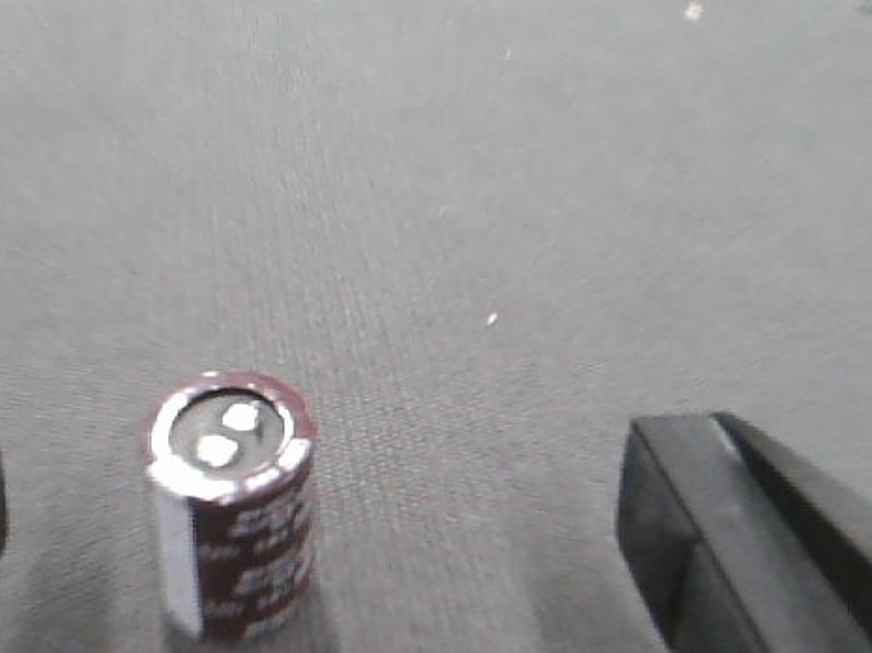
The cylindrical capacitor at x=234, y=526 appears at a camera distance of 6.0 inches.
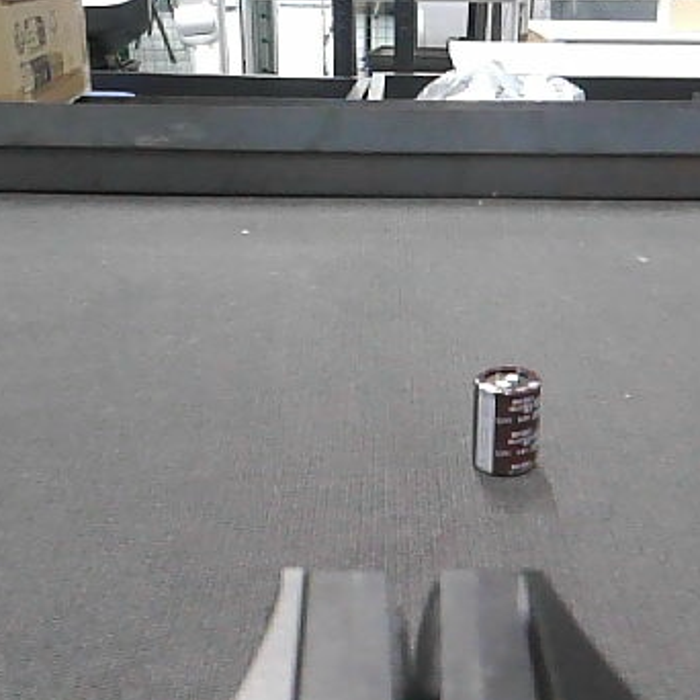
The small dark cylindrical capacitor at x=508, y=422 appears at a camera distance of 17.4 inches.
